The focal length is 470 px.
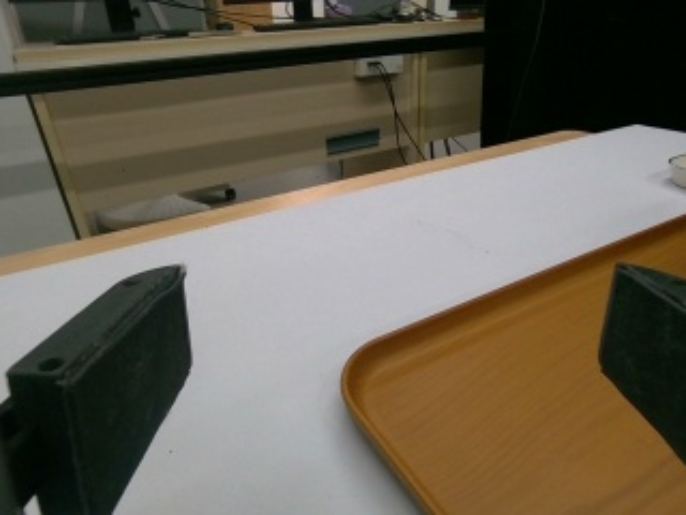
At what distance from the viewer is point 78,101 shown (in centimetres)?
115.5

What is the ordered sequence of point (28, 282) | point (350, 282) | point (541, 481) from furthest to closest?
point (28, 282), point (350, 282), point (541, 481)

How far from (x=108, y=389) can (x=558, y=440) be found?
0.559 feet

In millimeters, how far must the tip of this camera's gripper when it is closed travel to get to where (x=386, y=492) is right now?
95

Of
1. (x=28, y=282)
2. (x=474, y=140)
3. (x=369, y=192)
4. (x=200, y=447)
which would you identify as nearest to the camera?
(x=200, y=447)

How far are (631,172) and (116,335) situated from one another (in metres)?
0.517

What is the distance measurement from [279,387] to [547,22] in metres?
1.396

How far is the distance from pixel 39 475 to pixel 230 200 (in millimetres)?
2130

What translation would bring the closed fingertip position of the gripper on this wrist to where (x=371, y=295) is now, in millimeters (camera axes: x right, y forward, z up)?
(7, 173, -17)

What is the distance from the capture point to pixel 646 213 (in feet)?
1.220

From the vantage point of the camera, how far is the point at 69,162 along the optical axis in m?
1.204

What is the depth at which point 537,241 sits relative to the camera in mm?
339

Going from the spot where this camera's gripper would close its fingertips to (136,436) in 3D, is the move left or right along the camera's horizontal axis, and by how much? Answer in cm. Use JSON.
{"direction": "left", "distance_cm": 4.4}

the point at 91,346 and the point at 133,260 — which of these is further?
the point at 133,260

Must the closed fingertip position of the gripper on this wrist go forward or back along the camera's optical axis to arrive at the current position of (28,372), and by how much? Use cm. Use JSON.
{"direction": "back", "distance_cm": 5.4}

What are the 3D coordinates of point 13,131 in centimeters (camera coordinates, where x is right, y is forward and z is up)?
(-77.9, 108.6, 29.7)

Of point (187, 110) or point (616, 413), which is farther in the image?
point (187, 110)

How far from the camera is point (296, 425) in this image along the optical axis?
0.196 metres

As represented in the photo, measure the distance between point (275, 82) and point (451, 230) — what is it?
115.4 cm

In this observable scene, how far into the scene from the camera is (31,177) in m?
1.134

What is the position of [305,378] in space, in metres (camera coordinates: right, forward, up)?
(-0.018, 0.222, -0.058)

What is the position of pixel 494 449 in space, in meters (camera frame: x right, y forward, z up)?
(0.058, 0.177, -0.074)

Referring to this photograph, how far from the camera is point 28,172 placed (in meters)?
1.129

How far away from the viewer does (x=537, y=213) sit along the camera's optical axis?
0.384 m

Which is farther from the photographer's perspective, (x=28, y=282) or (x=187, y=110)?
(x=187, y=110)

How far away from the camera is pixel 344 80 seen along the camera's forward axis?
1.462m

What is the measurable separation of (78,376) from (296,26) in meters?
1.615
